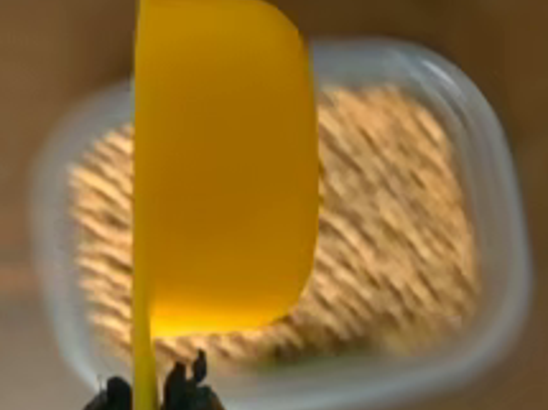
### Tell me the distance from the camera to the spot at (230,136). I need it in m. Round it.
0.13

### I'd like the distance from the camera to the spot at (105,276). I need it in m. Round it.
0.29

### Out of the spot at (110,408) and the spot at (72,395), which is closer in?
spot at (110,408)

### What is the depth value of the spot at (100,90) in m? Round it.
0.35

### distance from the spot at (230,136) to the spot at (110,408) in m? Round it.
0.05

